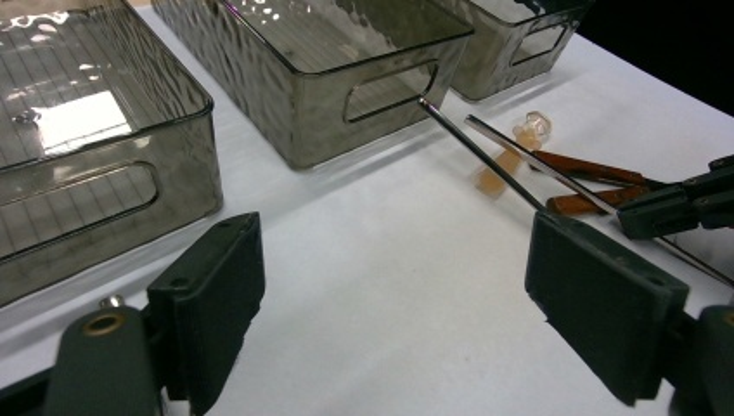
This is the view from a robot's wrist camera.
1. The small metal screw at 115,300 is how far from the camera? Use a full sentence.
Relative to the camera, the small metal screw at 115,300 sits at a depth of 18.3 centimetres.
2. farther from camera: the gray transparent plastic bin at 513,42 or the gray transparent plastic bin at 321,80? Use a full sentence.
Between the gray transparent plastic bin at 513,42 and the gray transparent plastic bin at 321,80, the more distant from the lens is the gray transparent plastic bin at 513,42.
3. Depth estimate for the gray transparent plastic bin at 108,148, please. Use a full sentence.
In camera coordinates, the gray transparent plastic bin at 108,148 has a depth of 15.0 centimetres.
